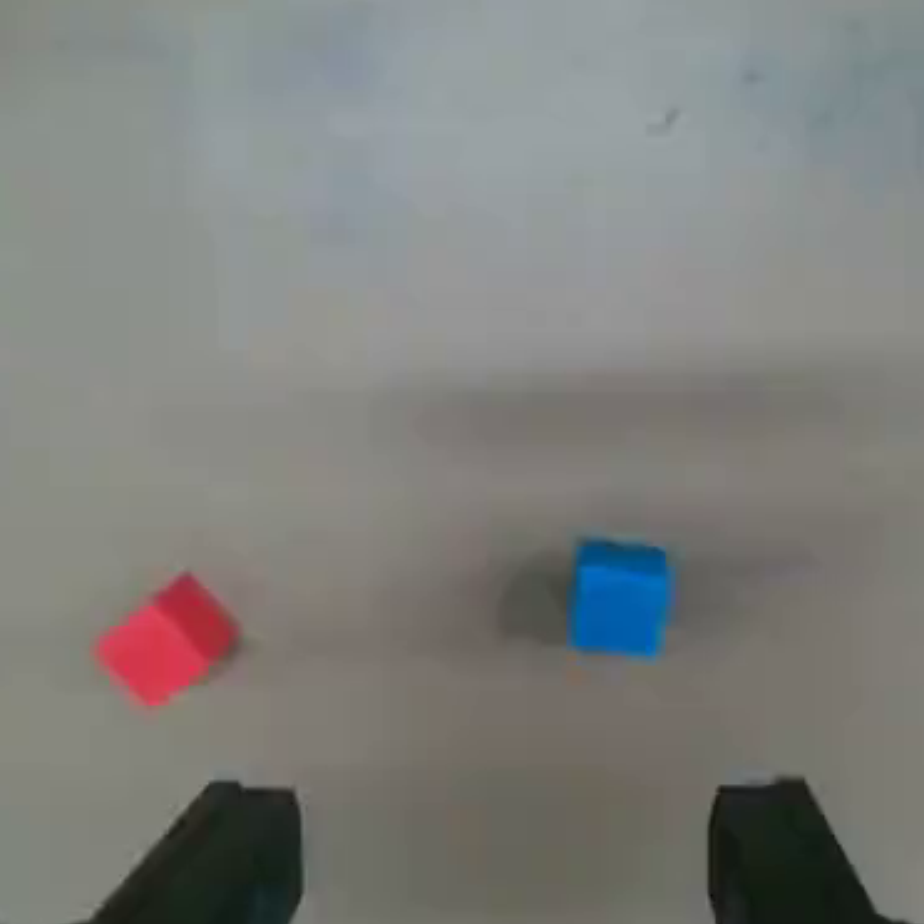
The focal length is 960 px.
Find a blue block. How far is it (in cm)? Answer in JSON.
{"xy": [617, 597], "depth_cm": 37.4}
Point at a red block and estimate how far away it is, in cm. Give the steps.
Position in the image: (165, 642)
Endpoints: (118, 683), (221, 602)
Size in the image = √((221 − 118)² + (683 − 602)²) = 131 px
Actual size ≈ 5.1 cm
Depth = focal length × actual size / size in the image = 960 × 5.1 / 131 = 37.4 cm
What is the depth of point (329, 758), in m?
0.429
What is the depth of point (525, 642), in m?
0.415
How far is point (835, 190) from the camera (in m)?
0.368
